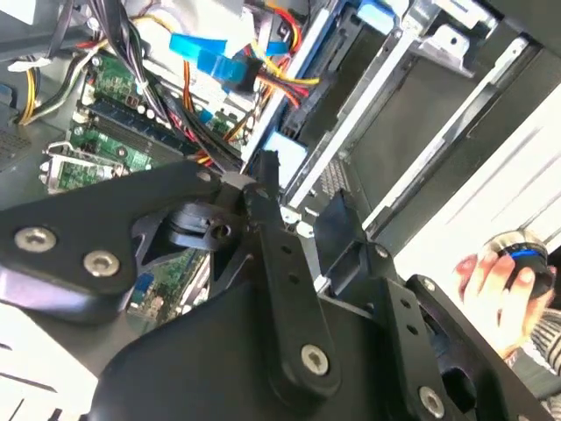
8 centimetres: is the point at (269, 354) farther than that from the camera? Reply YES or NO.

NO

10 centimetres: is the point at (518, 112) farther than that from the camera? Reply YES or NO.

YES

9.1 centimetres: is the point at (505, 55) farther than that from the camera? Reply YES or NO.

YES

24 centimetres: is the point at (449, 170) farther than that from the camera? Reply YES or NO.

NO

20 centimetres: is the point at (453, 388) farther than that from the camera? Reply YES or NO.

NO

60 centimetres: is the point at (148, 156) farther than that from the camera? Reply YES or NO.

NO

